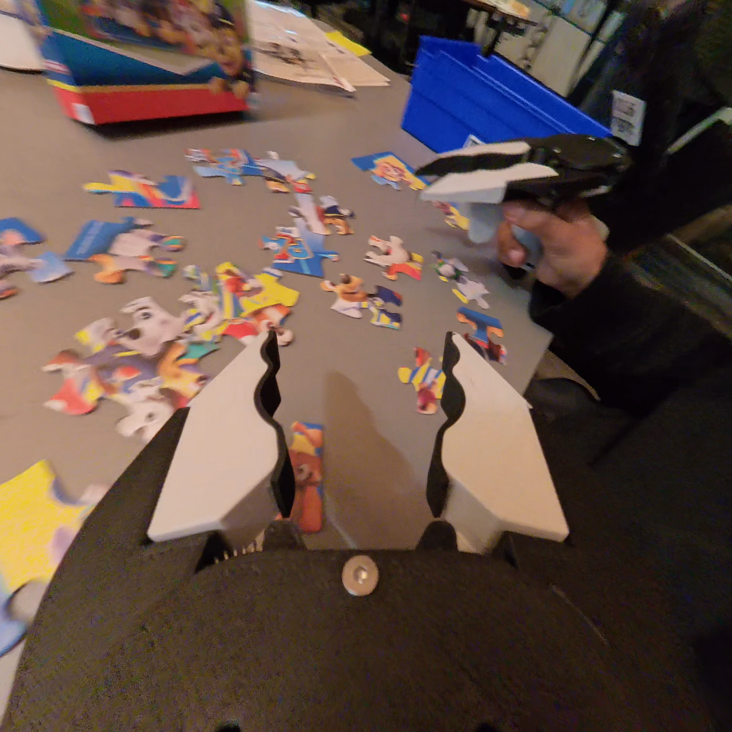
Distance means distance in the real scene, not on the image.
The Euclidean distance from point [25, 495] to point [294, 103] measures 19.8 inches.
As far as I can tell, point [65, 113] is 10.3 inches from the camera.
The z-distance from the camera to point [294, 103] is 16.4 inches.
The camera is separated from point [25, 495] by 5.2 inches.
